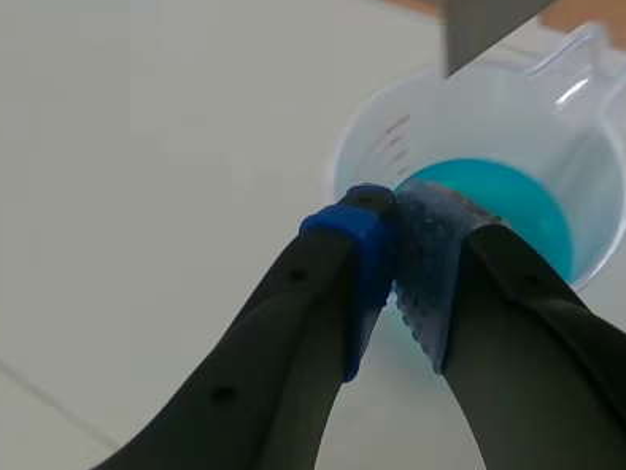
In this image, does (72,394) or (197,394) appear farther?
(72,394)

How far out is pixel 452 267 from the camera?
99 millimetres

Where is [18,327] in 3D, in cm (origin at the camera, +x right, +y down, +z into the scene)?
(-14.0, 4.4, 30.5)

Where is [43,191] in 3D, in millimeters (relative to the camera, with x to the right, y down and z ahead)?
(-142, -23, 333)

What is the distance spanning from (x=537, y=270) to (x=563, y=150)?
15.7cm

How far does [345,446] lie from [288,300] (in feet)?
0.62

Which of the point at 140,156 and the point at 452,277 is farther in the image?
the point at 140,156

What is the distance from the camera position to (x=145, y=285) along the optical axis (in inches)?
11.81

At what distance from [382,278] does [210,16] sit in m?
0.29

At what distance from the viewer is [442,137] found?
0.25 meters

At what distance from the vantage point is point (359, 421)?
0.839 ft

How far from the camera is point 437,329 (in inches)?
4.16

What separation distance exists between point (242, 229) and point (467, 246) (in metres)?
0.21

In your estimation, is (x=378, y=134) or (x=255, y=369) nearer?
(x=255, y=369)

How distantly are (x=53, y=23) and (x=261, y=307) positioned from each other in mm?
366

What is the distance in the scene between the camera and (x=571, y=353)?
69mm

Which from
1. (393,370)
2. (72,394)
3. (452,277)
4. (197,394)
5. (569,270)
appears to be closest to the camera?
(197,394)

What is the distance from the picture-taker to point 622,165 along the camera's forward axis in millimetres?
196

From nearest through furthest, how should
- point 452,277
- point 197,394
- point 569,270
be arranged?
1. point 197,394
2. point 452,277
3. point 569,270

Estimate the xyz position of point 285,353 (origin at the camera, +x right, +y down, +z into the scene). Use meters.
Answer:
(-0.003, 0.013, 0.071)

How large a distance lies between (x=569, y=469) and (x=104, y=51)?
35.7cm

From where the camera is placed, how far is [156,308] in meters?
0.29

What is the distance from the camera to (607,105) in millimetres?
284
